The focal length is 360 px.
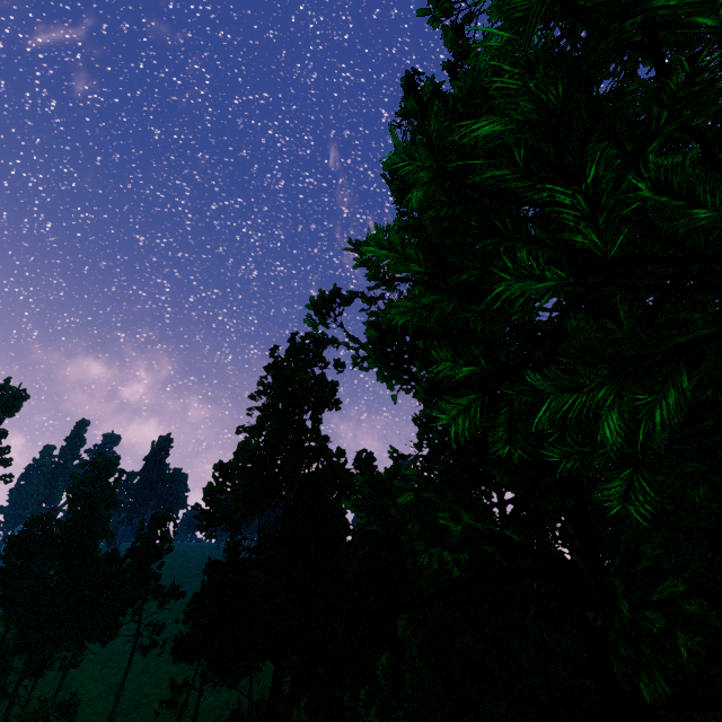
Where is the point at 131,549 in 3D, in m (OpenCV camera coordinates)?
(-37.98, 31.26, 59.72)

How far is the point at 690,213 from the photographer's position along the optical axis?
1.22 m

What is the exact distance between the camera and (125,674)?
53.2 metres

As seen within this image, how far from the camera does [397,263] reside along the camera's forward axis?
2252 mm

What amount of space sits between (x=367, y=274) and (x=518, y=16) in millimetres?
10959

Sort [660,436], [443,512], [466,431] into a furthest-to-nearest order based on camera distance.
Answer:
1. [443,512]
2. [466,431]
3. [660,436]

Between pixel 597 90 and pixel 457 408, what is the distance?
68.4 inches

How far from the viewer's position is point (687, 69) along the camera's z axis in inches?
57.5

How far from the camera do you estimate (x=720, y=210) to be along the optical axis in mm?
1216

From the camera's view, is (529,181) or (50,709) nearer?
(529,181)

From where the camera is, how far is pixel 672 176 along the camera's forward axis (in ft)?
3.76

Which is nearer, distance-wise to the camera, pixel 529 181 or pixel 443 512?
pixel 529 181

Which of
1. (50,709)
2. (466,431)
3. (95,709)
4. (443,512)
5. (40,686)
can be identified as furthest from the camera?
(40,686)

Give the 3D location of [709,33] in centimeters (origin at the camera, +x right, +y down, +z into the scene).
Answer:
(133, -125, 138)

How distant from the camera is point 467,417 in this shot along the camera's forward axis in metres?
2.37

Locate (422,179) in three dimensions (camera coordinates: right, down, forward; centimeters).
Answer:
(40, -119, 238)

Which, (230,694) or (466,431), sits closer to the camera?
(466,431)

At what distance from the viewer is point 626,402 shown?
1405 mm

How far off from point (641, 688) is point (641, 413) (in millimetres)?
4863

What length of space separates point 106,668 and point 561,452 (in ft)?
340

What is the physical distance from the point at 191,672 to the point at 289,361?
6595 cm

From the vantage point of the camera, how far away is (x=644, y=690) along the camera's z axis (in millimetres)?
4035

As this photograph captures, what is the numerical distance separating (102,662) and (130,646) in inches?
212
